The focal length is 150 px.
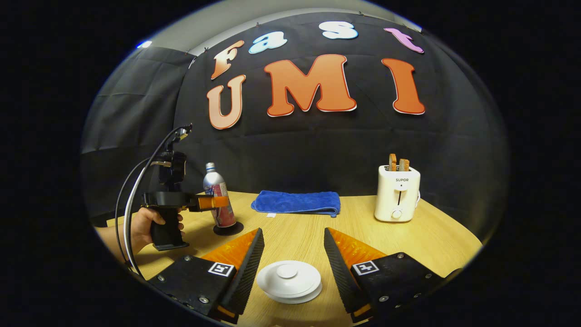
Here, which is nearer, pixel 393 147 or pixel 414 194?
pixel 414 194

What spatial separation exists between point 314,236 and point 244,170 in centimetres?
50.6

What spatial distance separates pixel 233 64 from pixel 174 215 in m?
0.867

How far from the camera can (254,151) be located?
648 mm

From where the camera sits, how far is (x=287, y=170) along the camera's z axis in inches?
24.51

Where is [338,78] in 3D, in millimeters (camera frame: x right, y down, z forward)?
(180, -390, 440)

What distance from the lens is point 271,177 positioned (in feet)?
2.161

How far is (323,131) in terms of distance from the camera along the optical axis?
52.7cm

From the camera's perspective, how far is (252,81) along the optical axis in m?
0.561

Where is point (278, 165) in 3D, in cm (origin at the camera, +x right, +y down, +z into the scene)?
(-6.1, -1.2, 62.9)

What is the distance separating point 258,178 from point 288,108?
1.265ft

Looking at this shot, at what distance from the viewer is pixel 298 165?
60.0 cm

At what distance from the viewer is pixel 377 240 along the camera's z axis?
25.5cm

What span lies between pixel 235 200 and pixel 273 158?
288mm

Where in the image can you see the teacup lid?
(289, 281)

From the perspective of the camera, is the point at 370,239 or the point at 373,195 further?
the point at 373,195

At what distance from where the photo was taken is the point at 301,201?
53.3 cm

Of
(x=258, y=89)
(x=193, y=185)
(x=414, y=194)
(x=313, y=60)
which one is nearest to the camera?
(x=414, y=194)
